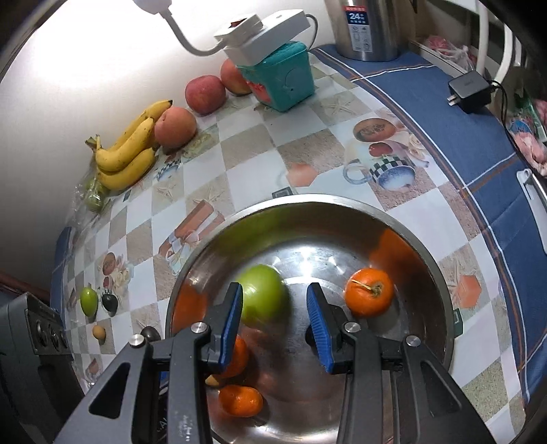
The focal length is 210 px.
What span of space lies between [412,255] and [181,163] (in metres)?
0.317

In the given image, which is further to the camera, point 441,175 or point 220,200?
point 220,200

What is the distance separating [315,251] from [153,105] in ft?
1.246

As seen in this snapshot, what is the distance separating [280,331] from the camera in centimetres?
16.6

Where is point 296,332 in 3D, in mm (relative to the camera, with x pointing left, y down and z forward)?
(-20, 82, 162)

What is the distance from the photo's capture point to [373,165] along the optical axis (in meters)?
0.185

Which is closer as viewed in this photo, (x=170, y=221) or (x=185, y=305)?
(x=185, y=305)

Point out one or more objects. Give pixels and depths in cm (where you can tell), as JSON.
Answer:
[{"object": "small yellow fruit", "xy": [99, 331]}, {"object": "teal box", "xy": [284, 79], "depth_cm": 20.9}, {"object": "charger", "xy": [470, 91]}, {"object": "steel bowl", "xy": [342, 200], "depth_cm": 15.1}, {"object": "green apple", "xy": [263, 301], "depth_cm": 15.8}, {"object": "stemmed orange", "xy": [369, 295], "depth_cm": 12.4}]

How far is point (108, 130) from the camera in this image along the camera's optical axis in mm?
332

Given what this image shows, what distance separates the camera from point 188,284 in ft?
0.595

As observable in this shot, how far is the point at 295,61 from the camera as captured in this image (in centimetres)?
19.2

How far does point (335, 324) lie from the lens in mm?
76

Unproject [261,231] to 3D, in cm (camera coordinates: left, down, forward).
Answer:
(1.0, -0.3, 18.5)

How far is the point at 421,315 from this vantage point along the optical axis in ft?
0.395

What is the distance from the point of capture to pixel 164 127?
0.874 ft

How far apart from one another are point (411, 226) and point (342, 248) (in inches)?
2.67

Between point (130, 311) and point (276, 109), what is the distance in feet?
1.174

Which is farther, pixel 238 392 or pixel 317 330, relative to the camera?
pixel 238 392
